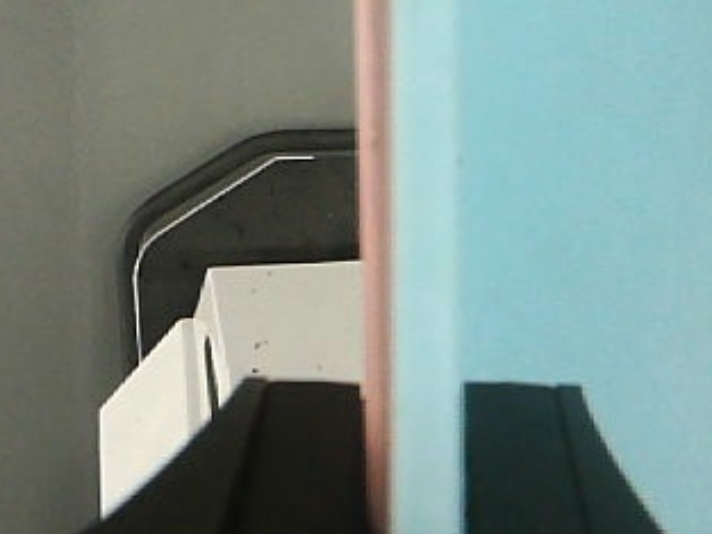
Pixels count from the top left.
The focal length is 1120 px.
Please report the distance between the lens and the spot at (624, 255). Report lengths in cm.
Approximately 18.3 centimetres.
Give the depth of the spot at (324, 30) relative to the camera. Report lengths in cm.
I'd estimate 116.2 centimetres.
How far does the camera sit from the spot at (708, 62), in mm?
Around 179 millimetres.
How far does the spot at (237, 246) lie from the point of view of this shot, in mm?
The spot at (237, 246) sits about 1023 millimetres away.
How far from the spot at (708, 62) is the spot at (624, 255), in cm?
approx 3.4 centimetres
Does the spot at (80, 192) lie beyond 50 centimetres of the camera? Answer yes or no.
yes
